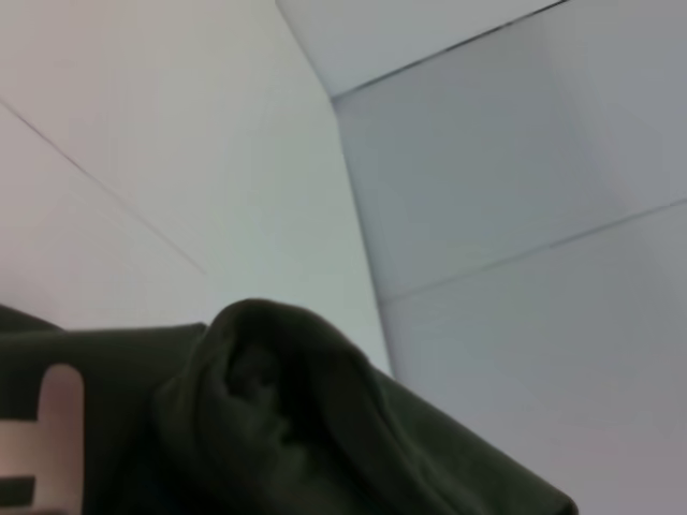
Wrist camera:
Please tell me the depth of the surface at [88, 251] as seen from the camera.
~32 cm

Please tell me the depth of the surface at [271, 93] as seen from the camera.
~75 cm

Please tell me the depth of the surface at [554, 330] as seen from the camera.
~79 cm

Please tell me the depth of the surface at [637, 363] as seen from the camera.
~74 cm

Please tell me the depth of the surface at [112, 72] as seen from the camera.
~40 cm

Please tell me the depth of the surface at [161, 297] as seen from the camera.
~36 cm

